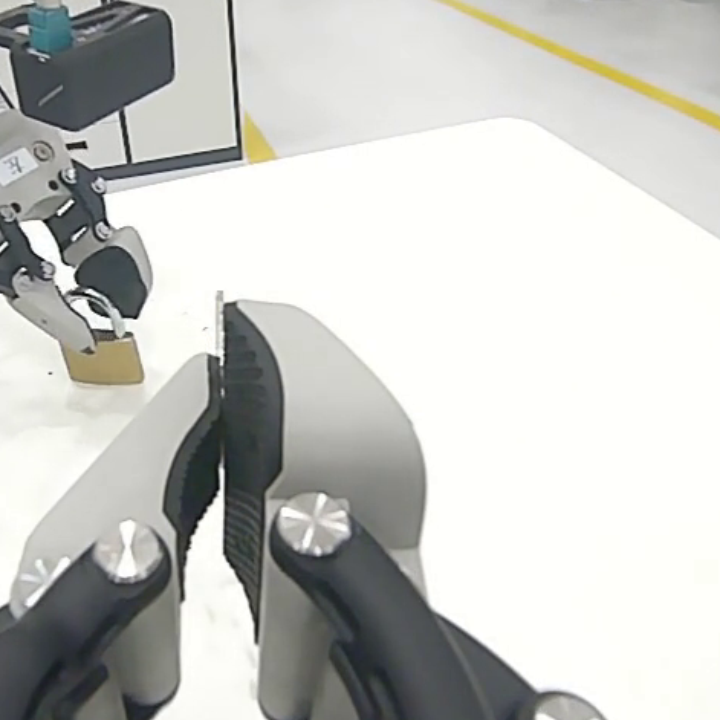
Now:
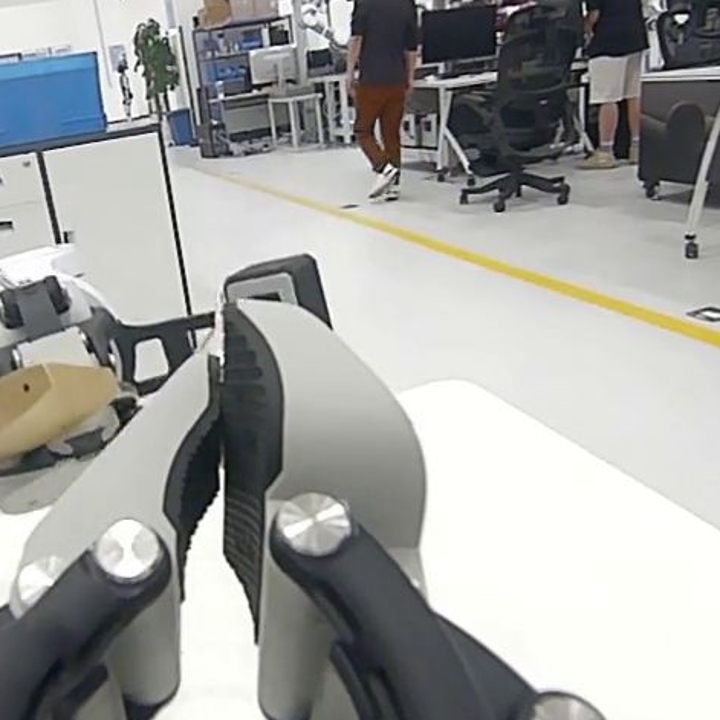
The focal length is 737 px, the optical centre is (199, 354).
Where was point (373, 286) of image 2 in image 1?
[432, 65]
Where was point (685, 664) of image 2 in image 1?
[699, 358]
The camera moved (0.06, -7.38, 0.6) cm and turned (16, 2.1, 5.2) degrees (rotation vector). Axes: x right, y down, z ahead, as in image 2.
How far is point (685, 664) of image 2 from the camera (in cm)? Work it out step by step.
Same point in image 1: (699, 358)
Lens distortion: too large to triangulate
Estimated depth: about 37.0 cm
